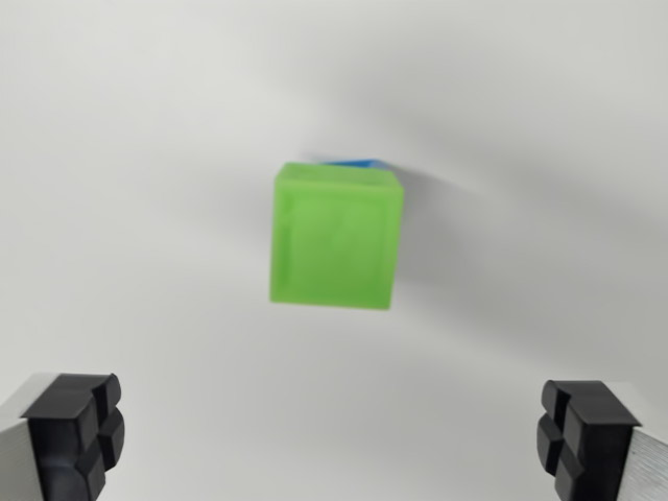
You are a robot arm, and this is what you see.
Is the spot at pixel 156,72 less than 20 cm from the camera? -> no
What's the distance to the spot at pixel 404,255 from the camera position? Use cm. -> about 33.4 cm
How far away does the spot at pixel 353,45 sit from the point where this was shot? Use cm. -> about 29.8 cm
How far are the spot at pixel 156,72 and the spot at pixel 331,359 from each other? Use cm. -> about 20.6 cm
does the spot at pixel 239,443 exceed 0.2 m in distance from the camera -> yes
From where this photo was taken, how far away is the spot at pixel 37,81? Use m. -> about 0.302 m
